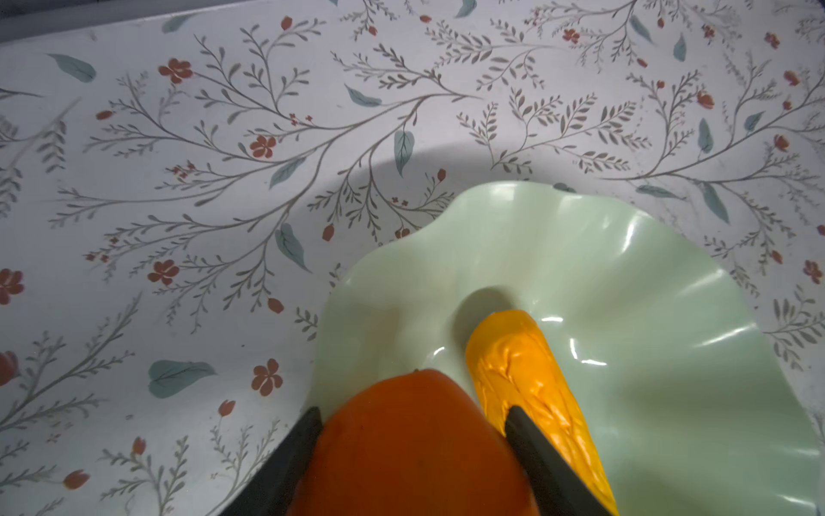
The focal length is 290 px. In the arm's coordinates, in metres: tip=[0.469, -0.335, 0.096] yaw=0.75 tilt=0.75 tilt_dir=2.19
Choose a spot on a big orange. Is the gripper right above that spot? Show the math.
Big orange: pixel (415, 446)
Going straight down, the gripper lands at: (410, 425)
Error right in the picture ≈ -0.001 m
Error up in the picture ≈ 0.000 m
Picture right, in the arm's axes = (cos(yaw), sin(yaw)) = (cos(0.75), sin(0.75)) = (0.732, 0.682)
Picture up, in the arm's axes = (-sin(yaw), cos(yaw)) = (-0.682, 0.732)
Move = error right × picture right + error up × picture up = -0.001 × (0.732, 0.682) + 0.000 × (-0.682, 0.732) = (-0.001, -0.001) m
Goal = tip + move = (0.469, -0.335) + (-0.001, -0.001) = (0.468, -0.336) m
Length of the move = √((-0.001)² + (-0.001)²) = 0.001 m
Lined up (within 0.02 m)? 0.001 < 0.02, so yes
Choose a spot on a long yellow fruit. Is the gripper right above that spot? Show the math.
Long yellow fruit: pixel (527, 379)
Going straight down, the gripper lands at: (410, 425)
Error right in the picture ≈ 0.057 m
Error up in the picture ≈ 0.008 m
Picture right, in the arm's axes = (cos(yaw), sin(yaw)) = (cos(0.75), sin(0.75)) = (0.732, 0.682)
Picture up, in the arm's axes = (-sin(yaw), cos(yaw)) = (-0.682, 0.732)
Move = error right × picture right + error up × picture up = 0.057 × (0.732, 0.682) + 0.008 × (-0.682, 0.732) = (0.036, 0.045) m
Goal = tip + move = (0.469, -0.335) + (0.036, 0.045) = (0.505, -0.290) m
Length of the move = √(0.036² + 0.045²) = 0.058 m
Lined up (within 0.02 m)? 0.058 ≥ 0.02, so no
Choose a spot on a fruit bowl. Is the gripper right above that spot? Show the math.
Fruit bowl: pixel (625, 276)
Going straight down, the gripper lands at: (410, 425)
Error right in the picture ≈ 0.114 m
Error up in the picture ≈ 0.054 m
Picture right, in the arm's axes = (cos(yaw), sin(yaw)) = (cos(0.75), sin(0.75)) = (0.732, 0.682)
Picture up, in the arm's axes = (-sin(yaw), cos(yaw)) = (-0.682, 0.732)
Move = error right × picture right + error up × picture up = 0.114 × (0.732, 0.682) + 0.054 × (-0.682, 0.732) = (0.047, 0.117) m
Goal = tip + move = (0.469, -0.335) + (0.047, 0.117) = (0.516, -0.218) m
Length of the move = √(0.047² + 0.117²) = 0.126 m
Lined up (within 0.02 m)? 0.126 ≥ 0.02, so no
